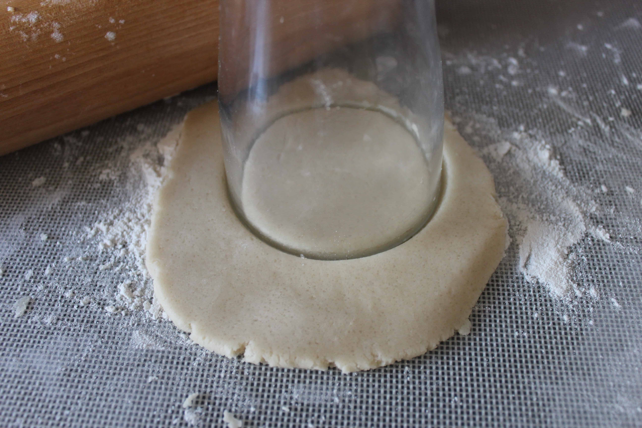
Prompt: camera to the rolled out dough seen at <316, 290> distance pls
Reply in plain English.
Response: The camera is 29.3 cm from the rolled out dough seen at <316, 290>.

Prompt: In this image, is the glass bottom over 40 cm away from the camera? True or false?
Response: false

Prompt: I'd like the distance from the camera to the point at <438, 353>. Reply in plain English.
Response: 28.3 cm.

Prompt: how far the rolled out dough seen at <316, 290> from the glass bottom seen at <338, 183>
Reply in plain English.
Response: Approximately 4.8 cm.

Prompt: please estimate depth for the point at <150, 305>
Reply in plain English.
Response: That's 29.6 cm.

